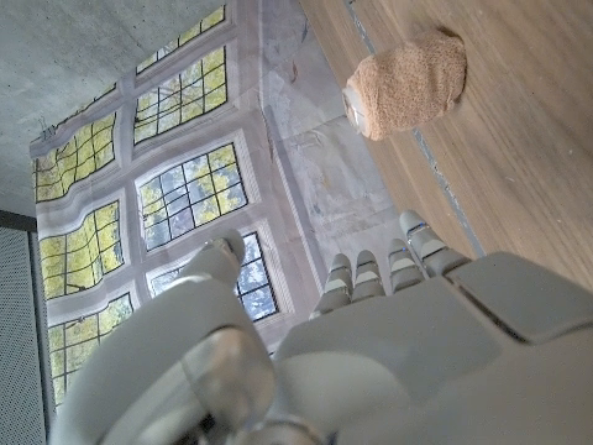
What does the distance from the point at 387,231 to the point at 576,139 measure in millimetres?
430

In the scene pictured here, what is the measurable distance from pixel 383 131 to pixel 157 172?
0.672 m

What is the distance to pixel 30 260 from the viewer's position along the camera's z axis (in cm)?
145.4

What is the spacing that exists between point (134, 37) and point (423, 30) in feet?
3.404

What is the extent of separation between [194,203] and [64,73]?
0.716 meters

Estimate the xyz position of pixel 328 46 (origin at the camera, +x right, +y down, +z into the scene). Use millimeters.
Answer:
(73, -355, 610)

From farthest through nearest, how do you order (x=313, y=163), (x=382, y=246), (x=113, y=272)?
(x=113, y=272)
(x=313, y=163)
(x=382, y=246)

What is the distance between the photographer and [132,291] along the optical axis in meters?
0.678

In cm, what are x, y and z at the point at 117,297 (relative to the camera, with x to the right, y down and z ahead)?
(-41.6, 16.3, 69.1)

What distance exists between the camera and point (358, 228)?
1.868 feet

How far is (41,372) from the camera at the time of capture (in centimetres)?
128.9

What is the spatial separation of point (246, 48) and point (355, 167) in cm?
43.4

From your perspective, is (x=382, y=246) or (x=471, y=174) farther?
(x=382, y=246)

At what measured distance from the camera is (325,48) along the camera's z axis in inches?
25.33

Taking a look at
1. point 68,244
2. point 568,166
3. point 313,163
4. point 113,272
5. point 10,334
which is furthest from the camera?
point 10,334

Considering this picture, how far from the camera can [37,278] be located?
1.450 m

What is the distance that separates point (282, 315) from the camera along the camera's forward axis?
55.6 centimetres

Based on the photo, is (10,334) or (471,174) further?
(10,334)

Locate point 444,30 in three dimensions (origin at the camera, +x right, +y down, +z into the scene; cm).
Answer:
(11.3, -13.4, 20.2)

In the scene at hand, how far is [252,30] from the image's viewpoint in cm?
76.6

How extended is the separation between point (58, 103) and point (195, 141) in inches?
27.35

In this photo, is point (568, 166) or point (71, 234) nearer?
point (568, 166)

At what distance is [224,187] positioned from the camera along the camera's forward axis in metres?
0.670
